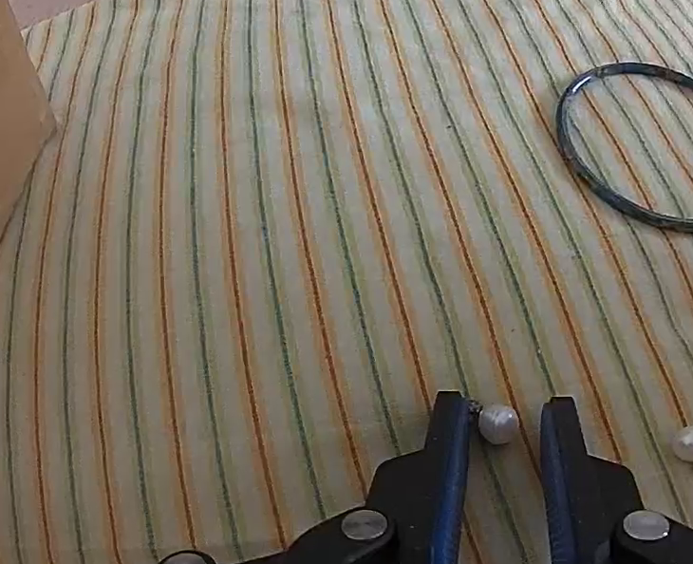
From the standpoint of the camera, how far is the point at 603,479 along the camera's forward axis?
8.2 centimetres

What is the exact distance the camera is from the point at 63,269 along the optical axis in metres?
0.146

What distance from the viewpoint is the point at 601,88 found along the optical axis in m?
0.169

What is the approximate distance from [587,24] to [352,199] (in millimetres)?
116

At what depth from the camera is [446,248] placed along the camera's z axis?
142 mm

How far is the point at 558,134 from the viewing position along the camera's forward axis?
15.8 cm

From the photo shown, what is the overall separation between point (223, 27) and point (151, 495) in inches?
5.95

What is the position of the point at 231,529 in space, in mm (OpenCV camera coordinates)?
(-26, 50, 113)

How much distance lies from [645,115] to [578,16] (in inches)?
2.05

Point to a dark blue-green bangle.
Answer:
(656, 149)

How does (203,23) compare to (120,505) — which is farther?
(203,23)

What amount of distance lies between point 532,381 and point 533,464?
0.063 feet

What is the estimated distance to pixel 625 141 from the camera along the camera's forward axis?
157 millimetres

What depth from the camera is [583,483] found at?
0.082m

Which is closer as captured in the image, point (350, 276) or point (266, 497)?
point (266, 497)

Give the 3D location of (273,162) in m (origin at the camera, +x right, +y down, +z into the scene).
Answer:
(-0.021, -0.032, 0.158)

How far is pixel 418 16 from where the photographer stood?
0.188 meters

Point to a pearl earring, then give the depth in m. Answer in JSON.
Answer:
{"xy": [497, 423], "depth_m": 0.116}

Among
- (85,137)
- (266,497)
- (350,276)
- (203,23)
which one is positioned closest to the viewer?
(266,497)
